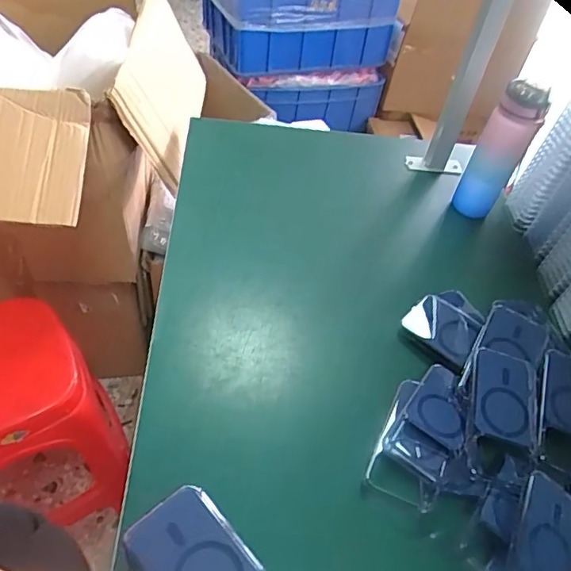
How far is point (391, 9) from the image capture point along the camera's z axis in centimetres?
190.7

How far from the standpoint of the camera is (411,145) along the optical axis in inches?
38.30

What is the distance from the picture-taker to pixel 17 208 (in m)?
0.65

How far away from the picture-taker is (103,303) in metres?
1.15

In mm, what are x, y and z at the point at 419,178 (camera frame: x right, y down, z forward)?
(246, -198, 948)

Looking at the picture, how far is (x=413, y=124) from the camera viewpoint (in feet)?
7.25

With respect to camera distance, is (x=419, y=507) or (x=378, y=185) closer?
(x=419, y=507)

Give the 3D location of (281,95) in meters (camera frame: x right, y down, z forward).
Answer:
(-0.013, -0.688, 1.865)

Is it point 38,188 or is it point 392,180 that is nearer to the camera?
point 38,188

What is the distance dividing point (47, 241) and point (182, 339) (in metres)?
0.47

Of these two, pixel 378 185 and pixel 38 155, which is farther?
pixel 378 185

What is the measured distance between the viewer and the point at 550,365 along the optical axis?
2.050 ft

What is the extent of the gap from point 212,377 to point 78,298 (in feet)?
2.19

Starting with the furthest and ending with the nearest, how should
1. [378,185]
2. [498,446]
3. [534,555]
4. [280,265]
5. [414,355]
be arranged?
1. [378,185]
2. [280,265]
3. [414,355]
4. [498,446]
5. [534,555]

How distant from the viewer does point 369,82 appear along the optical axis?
78.01 inches

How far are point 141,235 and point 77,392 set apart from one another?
338mm

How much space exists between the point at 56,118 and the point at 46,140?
0.124ft

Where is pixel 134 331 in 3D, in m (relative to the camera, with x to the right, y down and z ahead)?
(-0.347, 0.107, 1.183)

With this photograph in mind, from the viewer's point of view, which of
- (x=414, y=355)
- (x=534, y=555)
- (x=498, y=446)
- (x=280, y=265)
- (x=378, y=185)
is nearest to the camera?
(x=534, y=555)

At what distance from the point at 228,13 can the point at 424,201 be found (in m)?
1.10

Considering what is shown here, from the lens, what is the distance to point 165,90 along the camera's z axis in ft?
4.31

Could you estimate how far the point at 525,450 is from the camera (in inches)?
21.51

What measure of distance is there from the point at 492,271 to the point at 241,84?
4.024 feet
